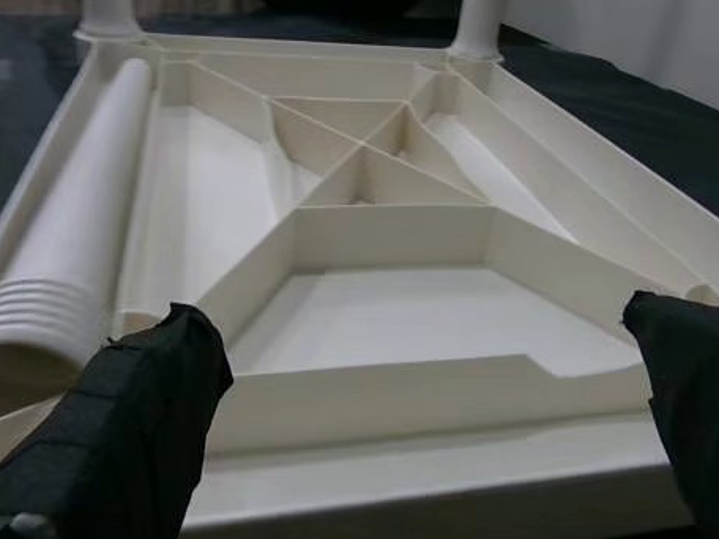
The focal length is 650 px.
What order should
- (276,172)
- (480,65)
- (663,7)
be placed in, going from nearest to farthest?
(276,172) < (480,65) < (663,7)

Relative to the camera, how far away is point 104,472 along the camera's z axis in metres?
0.065

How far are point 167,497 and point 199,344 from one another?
0.072 ft

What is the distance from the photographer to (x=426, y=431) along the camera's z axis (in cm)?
21.1

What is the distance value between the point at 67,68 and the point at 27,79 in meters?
0.038

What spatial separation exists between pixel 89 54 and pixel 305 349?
1.195 feet

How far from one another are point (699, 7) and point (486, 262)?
51.4 cm

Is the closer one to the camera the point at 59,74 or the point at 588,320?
the point at 588,320

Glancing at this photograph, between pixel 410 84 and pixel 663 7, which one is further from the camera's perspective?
pixel 663 7

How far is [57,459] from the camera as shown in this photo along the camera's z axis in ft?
0.207

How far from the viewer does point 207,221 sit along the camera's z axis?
13.05 inches

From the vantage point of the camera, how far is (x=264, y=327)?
0.264m

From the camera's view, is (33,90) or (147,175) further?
(33,90)

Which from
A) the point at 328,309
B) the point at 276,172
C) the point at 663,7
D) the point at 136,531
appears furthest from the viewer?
the point at 663,7

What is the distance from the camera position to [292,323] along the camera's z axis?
271 mm

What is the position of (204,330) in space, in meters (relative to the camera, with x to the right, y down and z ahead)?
(-0.023, 0.009, 0.096)

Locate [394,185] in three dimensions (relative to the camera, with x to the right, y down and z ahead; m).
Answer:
(0.020, -0.047, 0.362)

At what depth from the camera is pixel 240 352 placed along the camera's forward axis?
24.8 cm

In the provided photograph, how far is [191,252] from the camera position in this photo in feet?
0.994

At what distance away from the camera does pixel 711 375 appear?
80 mm

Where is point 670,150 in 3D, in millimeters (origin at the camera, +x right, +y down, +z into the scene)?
(257, -98, 522)
